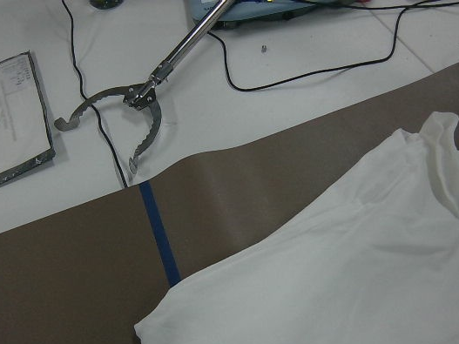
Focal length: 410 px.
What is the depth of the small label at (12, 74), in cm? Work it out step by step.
Real size ~ 5.0 cm
Edge pixels: (1, 78), (31, 70)
Size in the image = sqrt((31 - 1)**2 + (78 - 70)**2) = 31 px
Distance from the camera = focal length * real size / size in the image = 410 * 5.0 / 31 = 66.1 cm
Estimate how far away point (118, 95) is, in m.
0.58
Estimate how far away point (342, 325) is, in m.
0.29
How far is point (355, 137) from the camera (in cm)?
37.4
